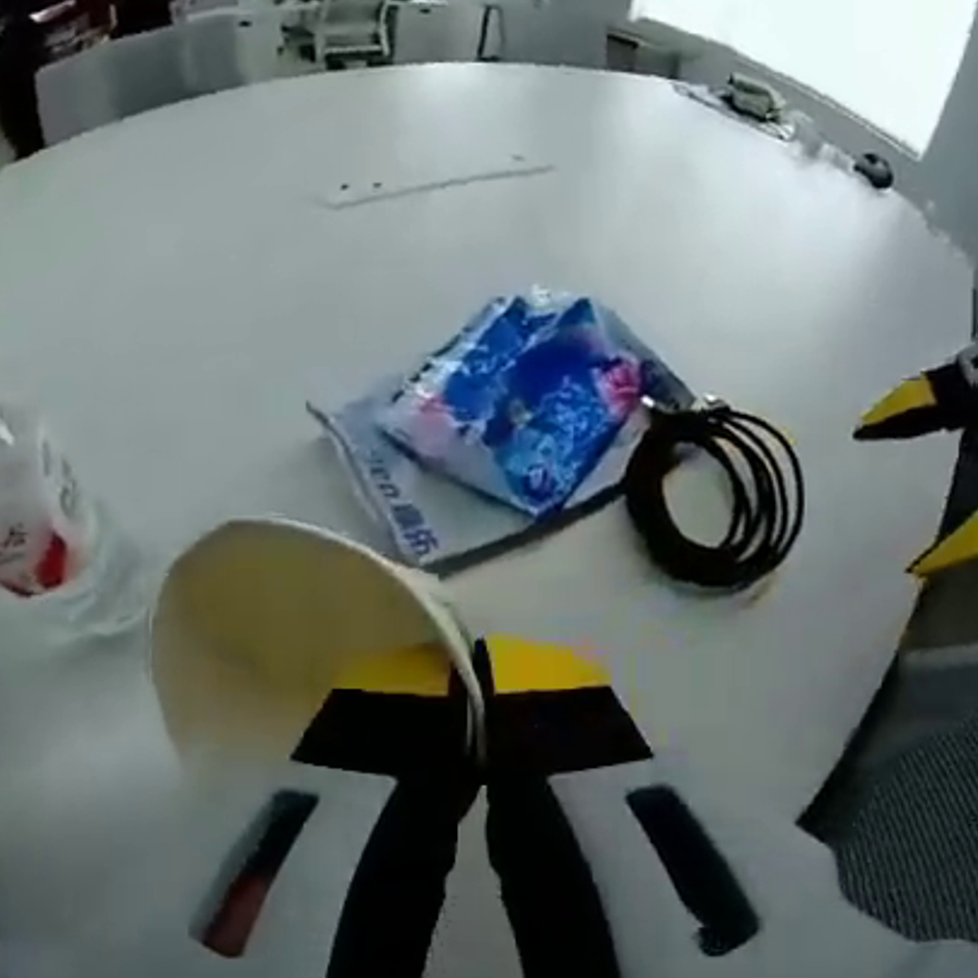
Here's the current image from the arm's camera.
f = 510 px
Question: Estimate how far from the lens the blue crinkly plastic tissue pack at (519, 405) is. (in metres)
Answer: 0.269 m

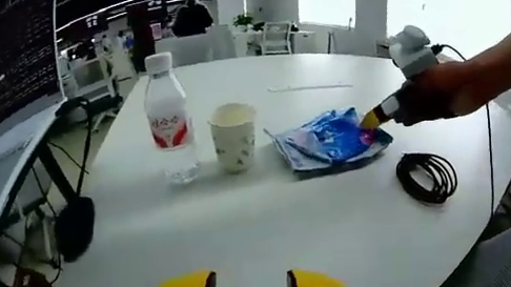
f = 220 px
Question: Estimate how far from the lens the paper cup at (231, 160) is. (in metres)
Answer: 0.298 m

